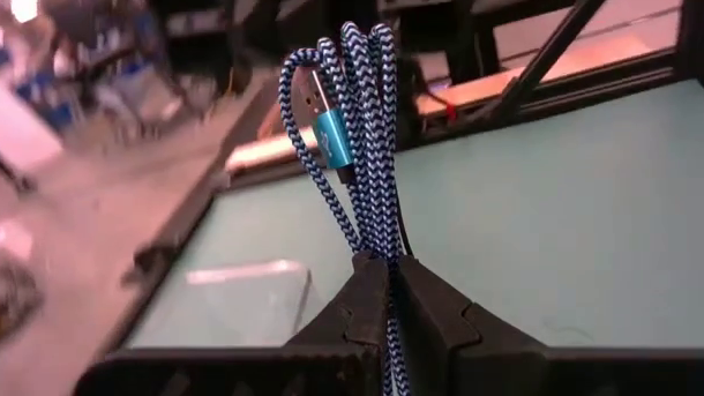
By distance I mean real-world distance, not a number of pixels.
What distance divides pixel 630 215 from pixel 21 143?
637.3 centimetres

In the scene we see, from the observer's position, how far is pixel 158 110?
4611 millimetres

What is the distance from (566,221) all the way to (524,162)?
0.387 ft

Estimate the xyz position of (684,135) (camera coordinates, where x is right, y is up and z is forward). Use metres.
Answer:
(0.380, 0.071, 0.418)

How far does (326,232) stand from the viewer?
0.531m

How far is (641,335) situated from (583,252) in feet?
0.302

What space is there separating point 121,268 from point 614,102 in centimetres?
274.8

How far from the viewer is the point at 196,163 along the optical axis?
326.7 centimetres

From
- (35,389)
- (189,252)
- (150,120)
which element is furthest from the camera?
(150,120)

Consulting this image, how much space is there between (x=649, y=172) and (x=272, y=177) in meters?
0.556

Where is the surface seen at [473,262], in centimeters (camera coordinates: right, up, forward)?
(13.1, -7.0, 40.0)

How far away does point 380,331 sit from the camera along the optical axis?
62 mm

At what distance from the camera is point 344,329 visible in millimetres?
62

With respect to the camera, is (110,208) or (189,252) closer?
(189,252)

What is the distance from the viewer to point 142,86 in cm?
449.9

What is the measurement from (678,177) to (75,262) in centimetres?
339.7

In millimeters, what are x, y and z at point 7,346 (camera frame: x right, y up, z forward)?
(-2054, -889, 2223)

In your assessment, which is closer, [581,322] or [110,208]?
[581,322]

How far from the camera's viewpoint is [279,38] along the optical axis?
0.734 ft

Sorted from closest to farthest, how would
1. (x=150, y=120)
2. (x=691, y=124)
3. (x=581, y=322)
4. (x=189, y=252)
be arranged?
(x=581, y=322), (x=691, y=124), (x=189, y=252), (x=150, y=120)

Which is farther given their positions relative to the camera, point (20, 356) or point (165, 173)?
point (165, 173)

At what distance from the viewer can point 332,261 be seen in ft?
1.577

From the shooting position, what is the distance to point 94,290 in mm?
2364
